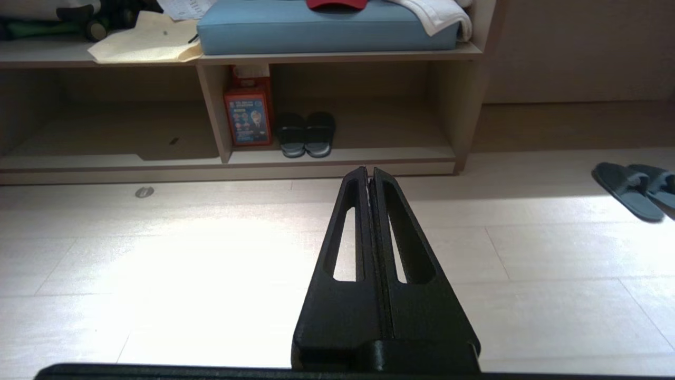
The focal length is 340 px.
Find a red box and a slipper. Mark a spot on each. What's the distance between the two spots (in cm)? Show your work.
Red box: at (244, 99), depth ≈ 112.6 cm
Slipper: at (624, 182), depth ≈ 110.3 cm
Offset across the image ≈ 126.6 cm
Depth offset = 112.6 - 110.3 = 2.3 cm
Distance = √(offset across the image² + depth offset²) = √(126.6² + 2.3²) = 126.6 cm
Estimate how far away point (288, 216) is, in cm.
106.8
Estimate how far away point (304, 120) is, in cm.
132.3
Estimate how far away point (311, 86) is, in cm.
150.7
